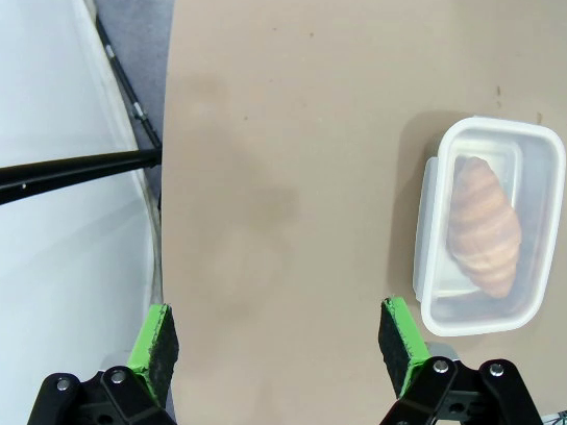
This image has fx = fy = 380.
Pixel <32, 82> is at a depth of 71.3 centimeters.
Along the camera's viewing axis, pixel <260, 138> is 34.1 centimeters out.
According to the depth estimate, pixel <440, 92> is 32.5 centimeters from the camera.
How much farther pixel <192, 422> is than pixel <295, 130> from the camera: 7.9 centimeters.
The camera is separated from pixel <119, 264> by 96.3 centimeters.
